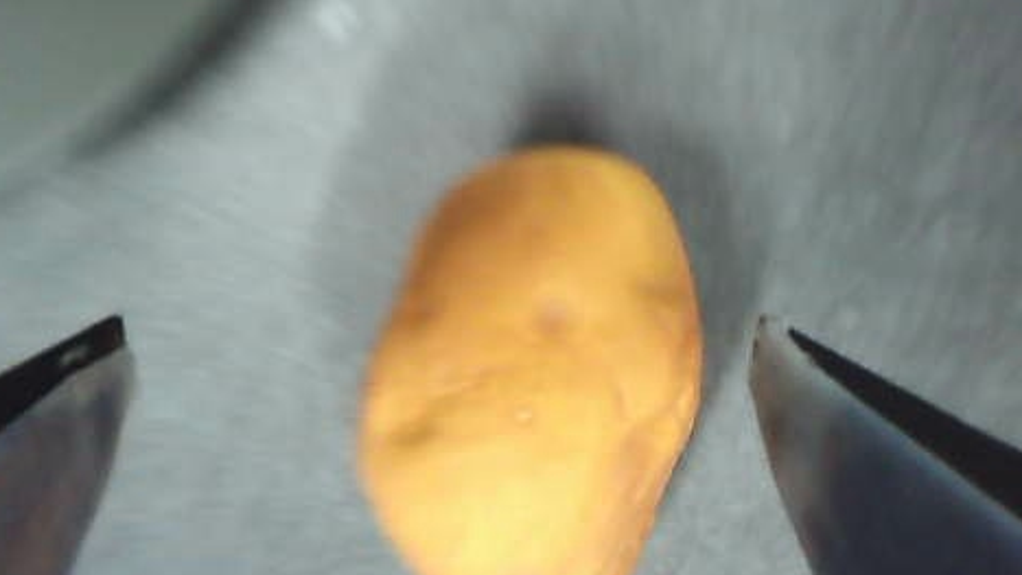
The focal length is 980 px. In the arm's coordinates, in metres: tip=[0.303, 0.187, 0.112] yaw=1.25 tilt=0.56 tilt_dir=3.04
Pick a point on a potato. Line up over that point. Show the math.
Potato: at (530, 390)
Spot straight below the gripper: (472, 338)
Offset right in the picture: about 0.010 m
Offset up in the picture: about -0.008 m
Picture right, in the arm's axes = (cos(yaw), sin(yaw)) = (cos(1.25), sin(1.25)) = (0.315, 0.949)
Picture up, in the arm's axes = (-sin(yaw), cos(yaw)) = (-0.949, 0.315)
Move = offset right * picture right + offset up * picture up = 0.010 * (0.315, 0.949) + (-0.008) * (-0.949, 0.315) = (0.011, 0.007) m
Target = tip + move = (0.303, 0.187) + (0.011, 0.007) = (0.314, 0.194) m
Length of the move = sqrt(0.011^2 + 0.007^2) = 0.013 m
Lined up to begin with (within 0.02 m)? 0.013 < 0.02, so yes
